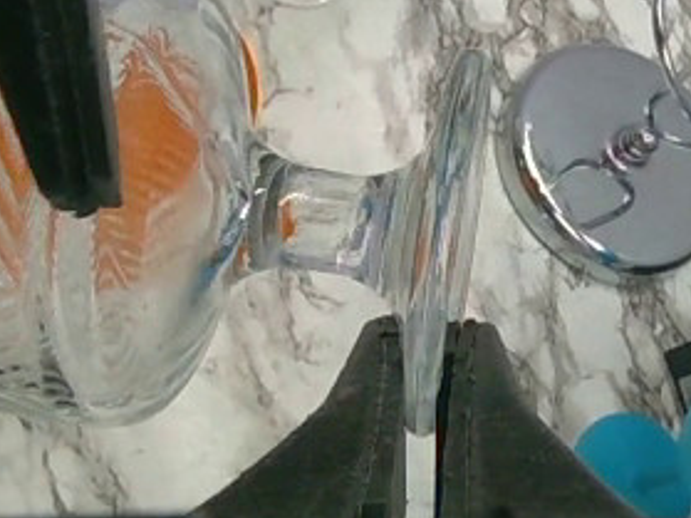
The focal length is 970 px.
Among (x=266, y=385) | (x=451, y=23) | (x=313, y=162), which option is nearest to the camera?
(x=266, y=385)

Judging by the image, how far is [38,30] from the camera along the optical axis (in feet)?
0.28

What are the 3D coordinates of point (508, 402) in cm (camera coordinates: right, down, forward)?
(1.8, 1.6, 10.7)

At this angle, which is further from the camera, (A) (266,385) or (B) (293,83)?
(B) (293,83)

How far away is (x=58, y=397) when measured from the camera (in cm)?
12.9

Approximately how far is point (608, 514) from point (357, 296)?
419 mm

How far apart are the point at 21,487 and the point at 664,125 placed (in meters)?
0.39

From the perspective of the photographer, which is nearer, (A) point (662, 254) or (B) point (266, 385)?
(B) point (266, 385)

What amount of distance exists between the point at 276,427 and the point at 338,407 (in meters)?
0.36

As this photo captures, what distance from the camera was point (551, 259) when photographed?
53.0 cm

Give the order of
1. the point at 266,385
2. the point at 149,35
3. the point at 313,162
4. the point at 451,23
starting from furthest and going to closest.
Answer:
1. the point at 451,23
2. the point at 313,162
3. the point at 266,385
4. the point at 149,35

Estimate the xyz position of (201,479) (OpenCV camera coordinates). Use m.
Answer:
(-0.062, 0.097, 0.446)

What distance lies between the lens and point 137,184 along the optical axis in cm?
12.6

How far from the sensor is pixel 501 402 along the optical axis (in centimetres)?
10.6

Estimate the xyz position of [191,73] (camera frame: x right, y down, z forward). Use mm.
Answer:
(-21, -25, 136)

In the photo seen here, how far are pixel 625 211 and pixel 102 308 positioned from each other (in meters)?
0.45

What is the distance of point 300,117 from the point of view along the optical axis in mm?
515

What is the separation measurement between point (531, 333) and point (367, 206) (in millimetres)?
390

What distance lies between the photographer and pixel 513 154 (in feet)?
1.74

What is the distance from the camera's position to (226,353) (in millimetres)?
466

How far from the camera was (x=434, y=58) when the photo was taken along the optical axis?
1.804 ft

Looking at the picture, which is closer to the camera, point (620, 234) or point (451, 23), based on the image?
point (620, 234)

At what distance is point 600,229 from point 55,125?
1.510 ft
